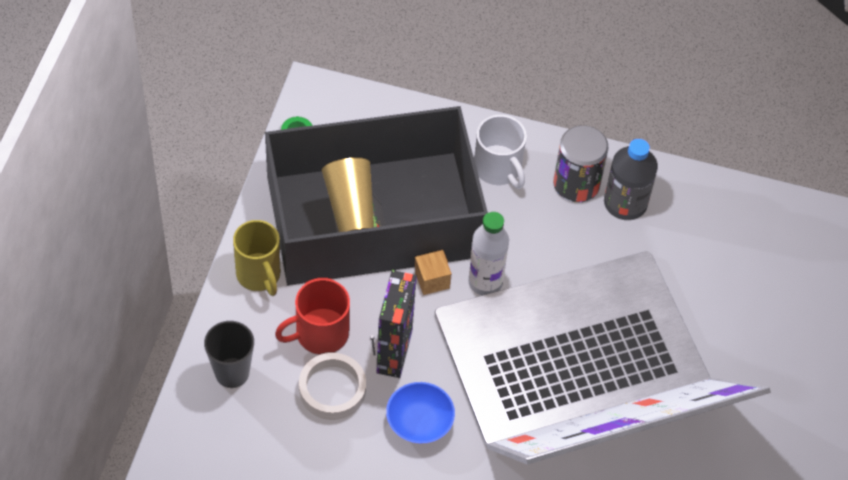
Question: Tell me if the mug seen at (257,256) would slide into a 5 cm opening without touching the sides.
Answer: Nope

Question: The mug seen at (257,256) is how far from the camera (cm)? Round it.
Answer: Around 272 cm

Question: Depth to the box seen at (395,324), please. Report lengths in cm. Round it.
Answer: Around 250 cm

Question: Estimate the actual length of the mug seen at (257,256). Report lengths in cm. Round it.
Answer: Around 11 cm

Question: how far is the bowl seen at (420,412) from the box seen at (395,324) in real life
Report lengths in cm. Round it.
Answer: Around 17 cm

